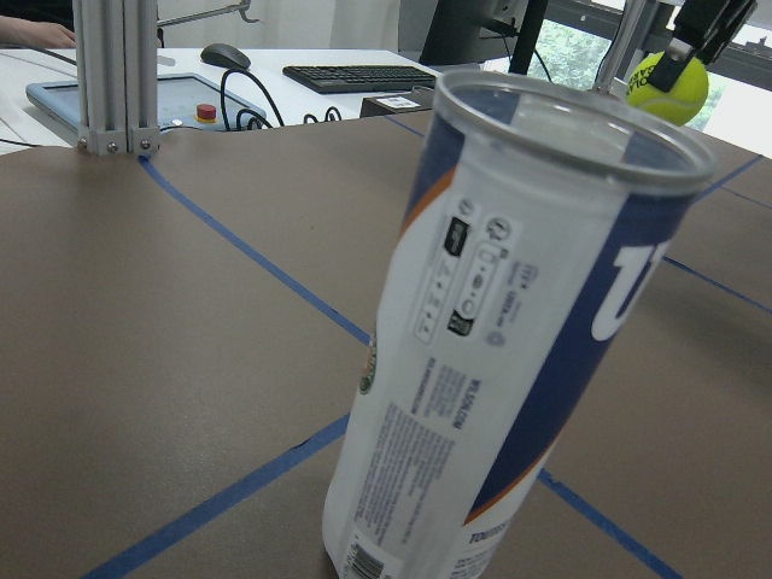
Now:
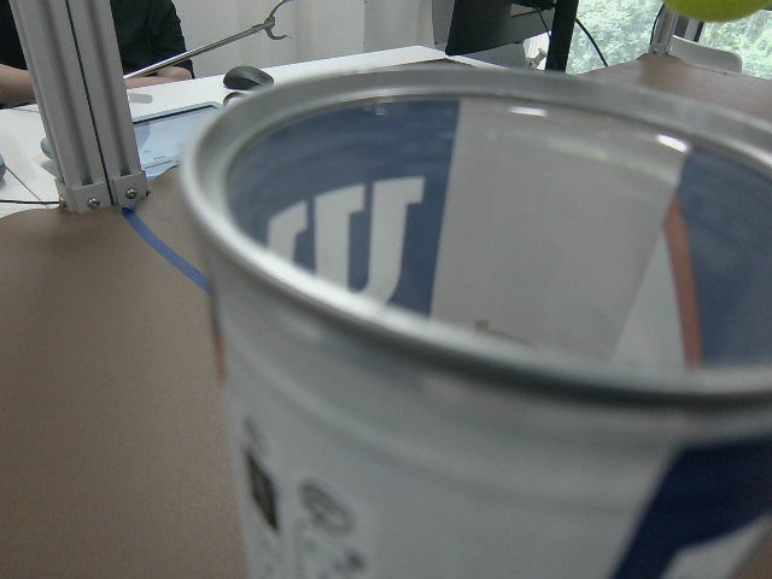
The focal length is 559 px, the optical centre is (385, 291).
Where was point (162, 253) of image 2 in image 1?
[177, 198]
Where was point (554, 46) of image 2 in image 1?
[513, 69]
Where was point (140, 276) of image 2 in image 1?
[160, 214]
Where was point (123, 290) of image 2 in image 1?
[147, 223]
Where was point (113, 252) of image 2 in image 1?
[133, 192]
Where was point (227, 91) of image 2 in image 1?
[205, 66]
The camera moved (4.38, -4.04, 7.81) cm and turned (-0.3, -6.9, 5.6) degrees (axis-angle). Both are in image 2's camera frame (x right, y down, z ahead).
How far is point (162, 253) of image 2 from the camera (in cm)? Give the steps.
Same point in image 1: (177, 198)
Lens distortion: small
Without the rotation = (177, 198) rotated by (0.3, 6.9, -5.6) degrees = (243, 215)
Disparity in x = 243 - 162 = 81 px
Pixels from centre = 243 - 385 = -142 px
Depth = (focal length * move right - pixels from centre * move ahead) / disparity = (559 * 4.38 - (-142) * 7.81) / 81 = (2448.42 - (-1109.02)) / 81 = 3557.44 / 81 = 43.9 cm
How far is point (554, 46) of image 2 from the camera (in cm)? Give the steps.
Same point in image 1: (513, 69)
Lens distortion: small
Without the rotation = (513, 69) rotated by (0.3, 6.9, -5.6) degrees = (563, 43)
Disparity in x = 563 - 554 = 9 px, too small to triangulate
Estimated depth: about 109.6 cm
